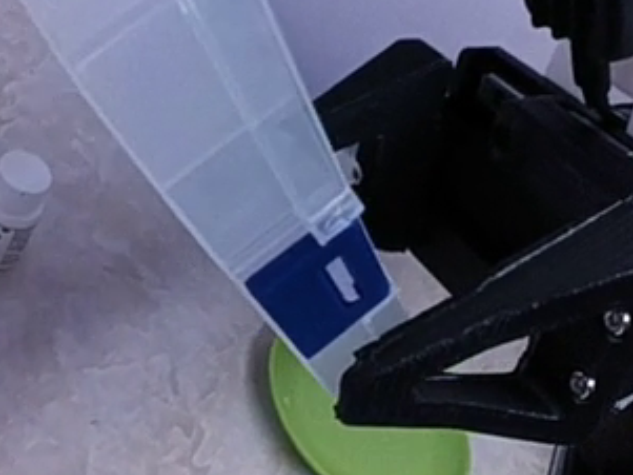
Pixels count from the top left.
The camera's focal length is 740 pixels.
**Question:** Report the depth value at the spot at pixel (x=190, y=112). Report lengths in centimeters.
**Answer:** Around 9 centimeters.

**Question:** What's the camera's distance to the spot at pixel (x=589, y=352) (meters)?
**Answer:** It's 0.16 meters away.

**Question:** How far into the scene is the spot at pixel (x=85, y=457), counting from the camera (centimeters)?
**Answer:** About 33 centimeters from the camera.

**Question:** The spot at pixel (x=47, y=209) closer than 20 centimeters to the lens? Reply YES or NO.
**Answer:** NO.

